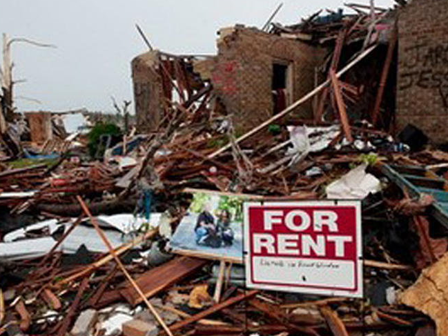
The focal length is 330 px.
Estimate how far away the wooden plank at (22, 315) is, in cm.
297.1
